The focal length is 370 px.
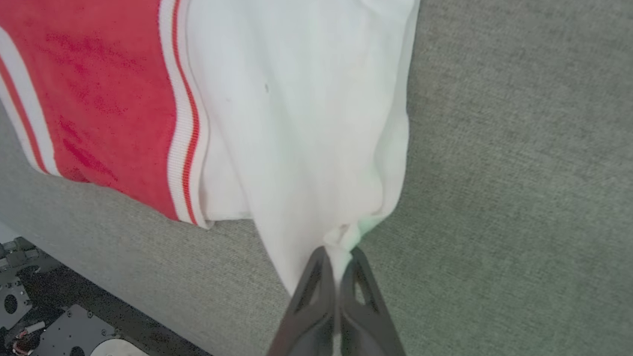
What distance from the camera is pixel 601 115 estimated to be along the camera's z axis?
0.436 ft

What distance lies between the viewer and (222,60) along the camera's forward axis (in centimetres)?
14.5

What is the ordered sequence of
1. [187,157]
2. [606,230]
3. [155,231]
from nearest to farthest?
[606,230]
[187,157]
[155,231]

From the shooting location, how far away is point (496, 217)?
5.53 inches

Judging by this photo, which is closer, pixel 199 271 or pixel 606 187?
pixel 606 187

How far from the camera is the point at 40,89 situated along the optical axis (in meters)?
0.187

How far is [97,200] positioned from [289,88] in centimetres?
13.3

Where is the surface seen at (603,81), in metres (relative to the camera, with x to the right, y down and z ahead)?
(0.106, -0.036, 0.134)

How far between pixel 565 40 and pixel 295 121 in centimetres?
10.6

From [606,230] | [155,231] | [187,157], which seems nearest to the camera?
[606,230]

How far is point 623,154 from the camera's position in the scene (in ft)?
0.423

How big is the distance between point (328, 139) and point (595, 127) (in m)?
0.099

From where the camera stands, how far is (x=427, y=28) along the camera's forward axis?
155 mm

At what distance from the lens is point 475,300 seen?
0.140 metres

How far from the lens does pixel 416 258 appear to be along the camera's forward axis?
0.149 m

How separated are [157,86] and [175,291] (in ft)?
0.323

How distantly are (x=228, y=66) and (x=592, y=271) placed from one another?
156 mm

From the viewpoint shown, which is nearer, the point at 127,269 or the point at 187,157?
the point at 187,157

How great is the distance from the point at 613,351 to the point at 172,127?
0.640 ft

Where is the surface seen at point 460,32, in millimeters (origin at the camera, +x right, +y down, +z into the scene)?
(58, -58, 151)

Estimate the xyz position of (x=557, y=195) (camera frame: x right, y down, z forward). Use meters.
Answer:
(0.091, 0.006, 0.134)

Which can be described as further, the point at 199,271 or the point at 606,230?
the point at 199,271

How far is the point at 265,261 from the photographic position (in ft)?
0.559
